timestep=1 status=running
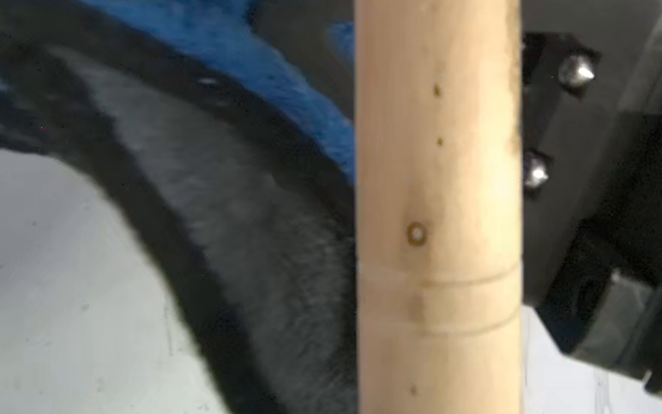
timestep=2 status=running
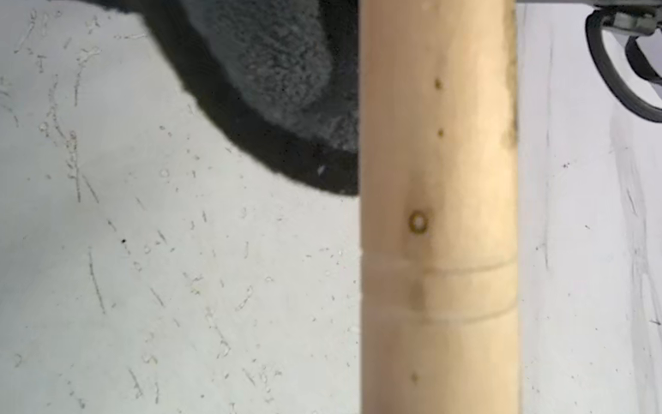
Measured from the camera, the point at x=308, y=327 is 24.8 cm away.
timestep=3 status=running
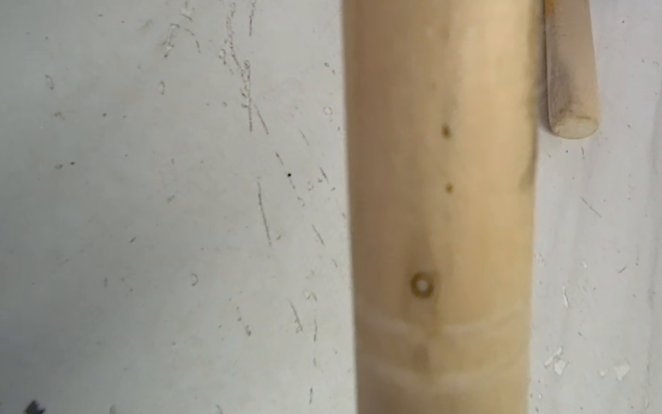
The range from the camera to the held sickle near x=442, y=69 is 5.4 cm.
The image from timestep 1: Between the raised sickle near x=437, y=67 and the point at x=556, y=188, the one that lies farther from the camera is the point at x=556, y=188.
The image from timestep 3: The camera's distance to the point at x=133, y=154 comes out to 19.2 cm.
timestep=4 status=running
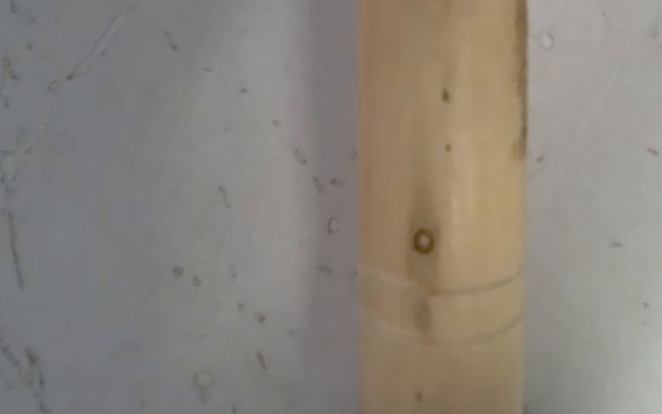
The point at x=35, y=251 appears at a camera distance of 12.3 cm.
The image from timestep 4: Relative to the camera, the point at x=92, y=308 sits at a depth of 12.0 cm.
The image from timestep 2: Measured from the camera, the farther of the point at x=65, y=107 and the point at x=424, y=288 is the point at x=65, y=107.
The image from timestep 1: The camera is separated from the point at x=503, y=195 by 7.2 cm.
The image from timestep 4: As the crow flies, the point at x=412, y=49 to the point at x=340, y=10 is 3.6 cm.
